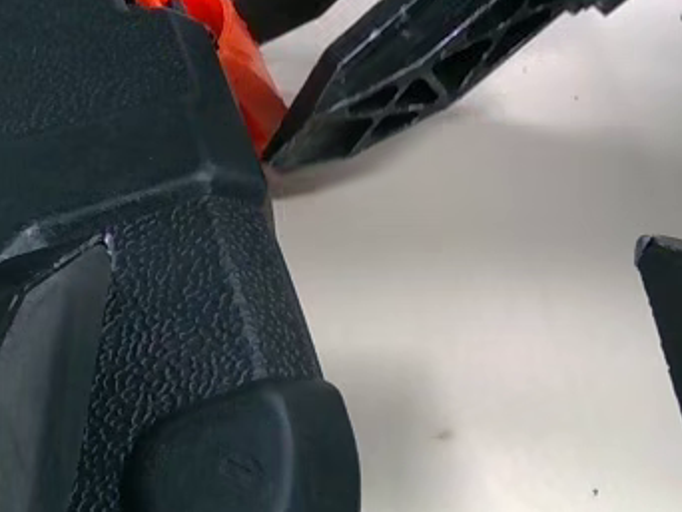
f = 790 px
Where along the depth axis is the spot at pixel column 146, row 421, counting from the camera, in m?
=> approximately 0.098 meters
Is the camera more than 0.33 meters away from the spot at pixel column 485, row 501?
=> no
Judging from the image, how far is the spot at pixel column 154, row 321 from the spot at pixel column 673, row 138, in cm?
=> approximately 14.9 centimeters
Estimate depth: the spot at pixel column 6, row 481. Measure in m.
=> approximately 0.068 meters
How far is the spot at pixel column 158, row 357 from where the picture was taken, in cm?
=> approximately 10.3 centimeters
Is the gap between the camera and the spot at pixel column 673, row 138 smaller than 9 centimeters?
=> no
